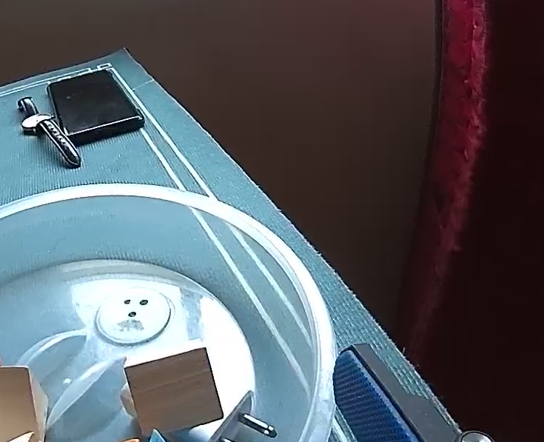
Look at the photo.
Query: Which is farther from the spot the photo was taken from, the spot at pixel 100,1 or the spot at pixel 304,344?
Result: The spot at pixel 100,1, I'd say.
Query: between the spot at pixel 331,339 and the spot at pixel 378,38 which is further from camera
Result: I think the spot at pixel 378,38.
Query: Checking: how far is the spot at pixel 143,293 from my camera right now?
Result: It's roughly 22.7 cm from the lens.
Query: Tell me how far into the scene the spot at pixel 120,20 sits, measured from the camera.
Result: Roughly 65.1 cm from the viewpoint.
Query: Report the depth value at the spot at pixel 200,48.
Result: Estimated at 66.8 cm.
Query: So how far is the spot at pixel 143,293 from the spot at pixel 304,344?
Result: Estimated: 8.9 cm.
